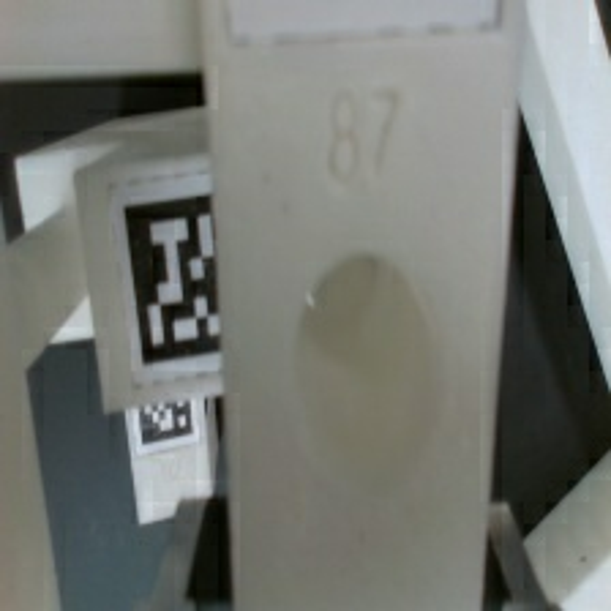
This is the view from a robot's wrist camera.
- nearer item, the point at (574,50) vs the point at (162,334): point at (162,334)
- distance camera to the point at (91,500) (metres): 0.213
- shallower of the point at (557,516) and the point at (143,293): point at (143,293)
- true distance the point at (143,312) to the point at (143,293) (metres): 0.003
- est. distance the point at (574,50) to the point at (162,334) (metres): 0.150
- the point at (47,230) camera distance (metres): 0.113
